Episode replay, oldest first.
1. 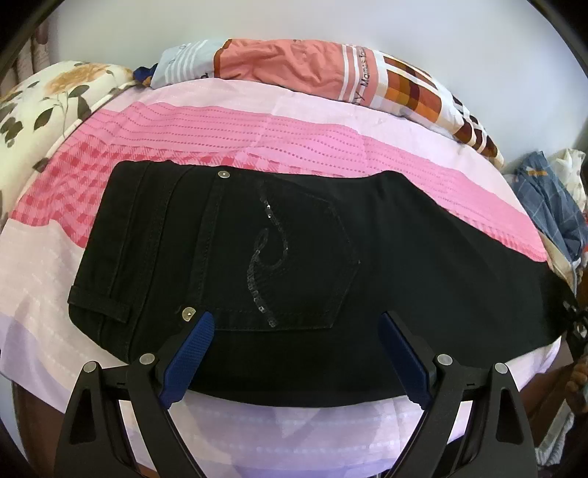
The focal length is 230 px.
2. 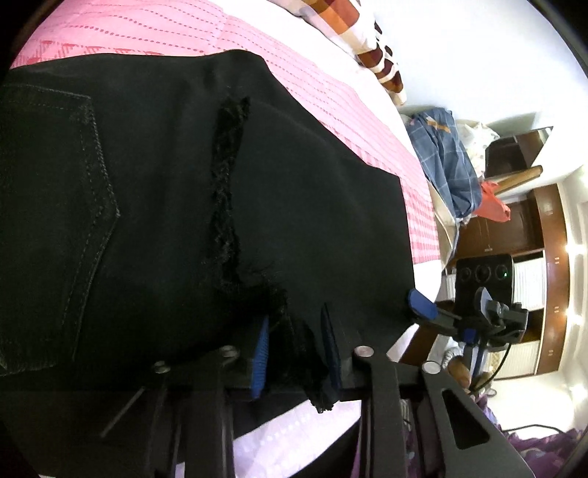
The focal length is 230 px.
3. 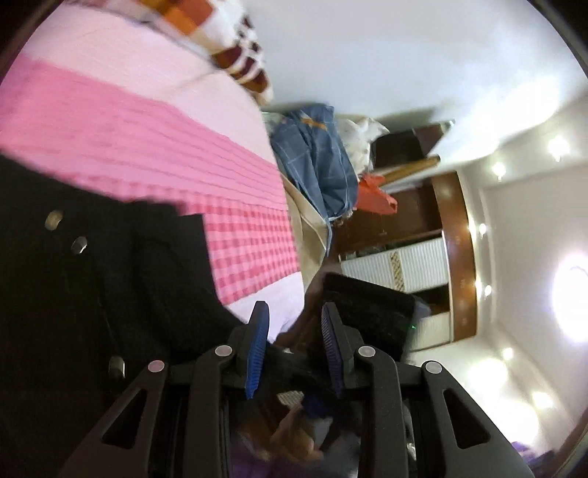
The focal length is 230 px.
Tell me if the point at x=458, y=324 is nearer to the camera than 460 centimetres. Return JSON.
{"result": true}
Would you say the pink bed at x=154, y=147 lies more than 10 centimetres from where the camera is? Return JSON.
{"result": true}
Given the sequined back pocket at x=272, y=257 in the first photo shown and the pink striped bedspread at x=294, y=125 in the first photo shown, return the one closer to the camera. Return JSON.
{"result": "sequined back pocket"}
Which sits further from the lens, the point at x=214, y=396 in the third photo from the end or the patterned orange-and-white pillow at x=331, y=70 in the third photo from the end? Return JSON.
{"result": "patterned orange-and-white pillow at x=331, y=70 in the third photo from the end"}
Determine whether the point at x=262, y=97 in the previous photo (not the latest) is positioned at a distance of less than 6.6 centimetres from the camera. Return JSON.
{"result": false}
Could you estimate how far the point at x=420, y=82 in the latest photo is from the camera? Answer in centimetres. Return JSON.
{"result_cm": 69.2}
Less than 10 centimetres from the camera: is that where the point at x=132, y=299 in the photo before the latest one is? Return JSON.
{"result": true}
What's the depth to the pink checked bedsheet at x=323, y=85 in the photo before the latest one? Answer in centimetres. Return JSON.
{"result_cm": 24.2}
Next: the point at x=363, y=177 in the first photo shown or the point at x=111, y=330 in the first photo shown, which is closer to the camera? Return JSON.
{"result": "point at x=111, y=330 in the first photo shown"}
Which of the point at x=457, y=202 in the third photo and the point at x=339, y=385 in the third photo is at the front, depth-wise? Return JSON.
{"result": "point at x=339, y=385 in the third photo"}
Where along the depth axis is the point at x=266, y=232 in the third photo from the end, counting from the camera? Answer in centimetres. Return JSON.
{"result_cm": 16.5}
